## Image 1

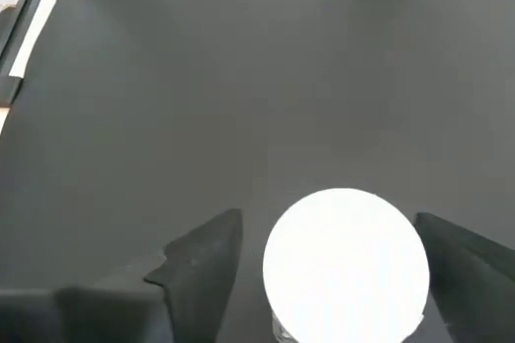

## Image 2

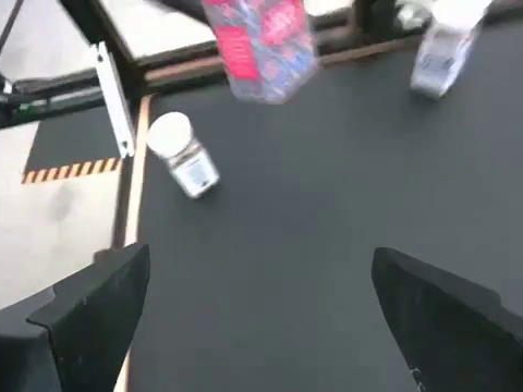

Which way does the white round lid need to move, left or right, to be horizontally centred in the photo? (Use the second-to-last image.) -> left
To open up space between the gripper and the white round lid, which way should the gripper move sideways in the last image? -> right
